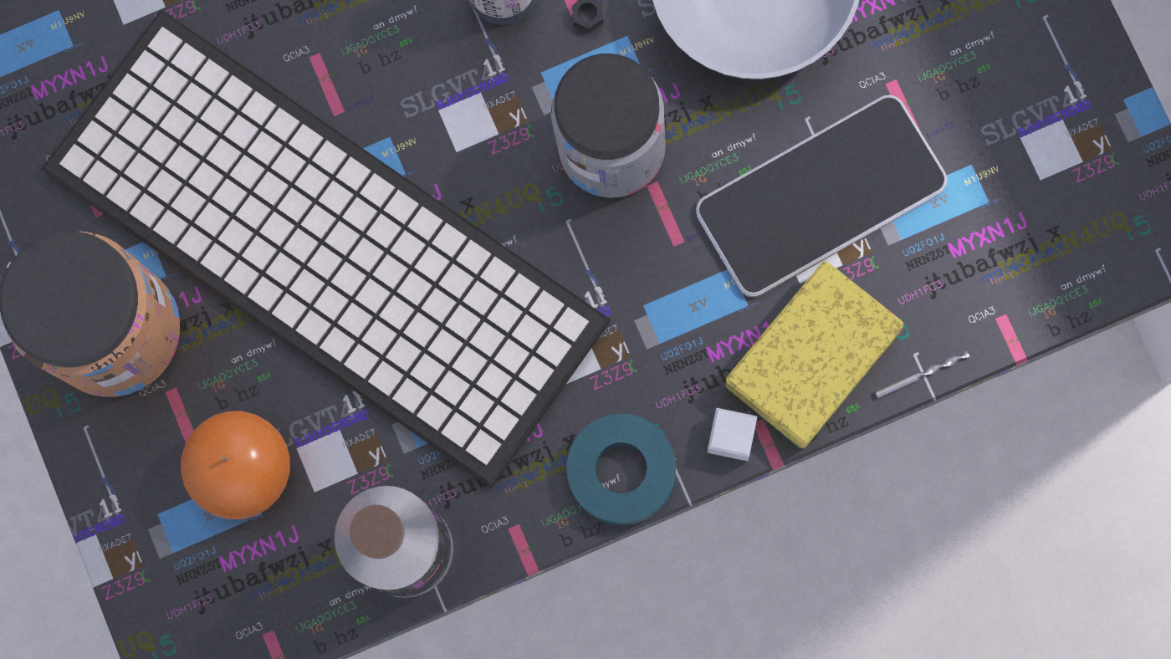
Is the spot at pixel 578,564 further back in the scene than the jar at 609,125? True or false?
=> True.
Find the distance between the spot at pixel 1141,362 and the camera. Use cm. A rough figure will do. Just the number.
=> 219
Compute the depth of the phone at 820,196 in camera coordinates. Use cm. A rough figure will do. Just the number.
=> 151
Of the bottle at 393,542 and the spot at pixel 935,406, which has the smaller depth?
=> bottle at 393,542
